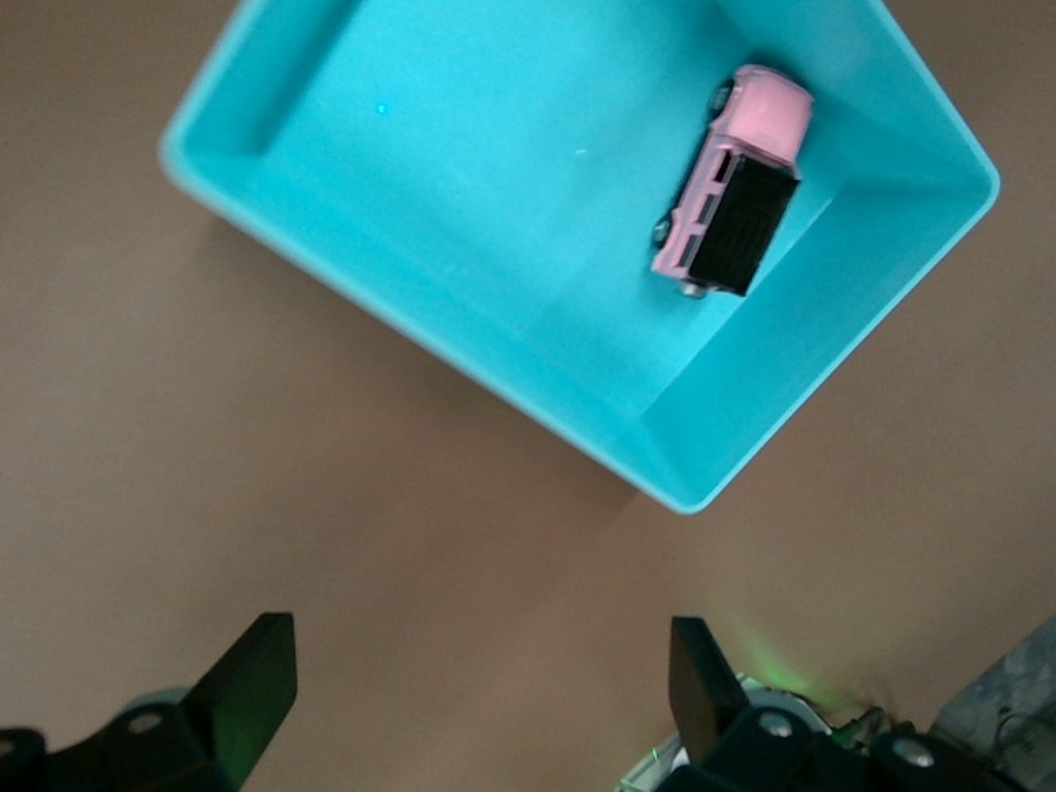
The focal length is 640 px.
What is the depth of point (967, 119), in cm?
40.9
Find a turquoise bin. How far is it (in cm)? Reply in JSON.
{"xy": [467, 164], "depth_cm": 36.0}
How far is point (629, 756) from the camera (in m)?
0.615
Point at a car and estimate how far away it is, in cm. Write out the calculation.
Position in the image: (713, 238)
Edge pixels: (691, 164), (786, 207)
Size in pixels = √((786 - 691)² + (207 - 164)²) = 104 px
Real size ≈ 6.0 cm
Depth = focal length · real size / size in pixels = 640 · 6.0 / 104 = 36.9 cm
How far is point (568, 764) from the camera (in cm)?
60.0
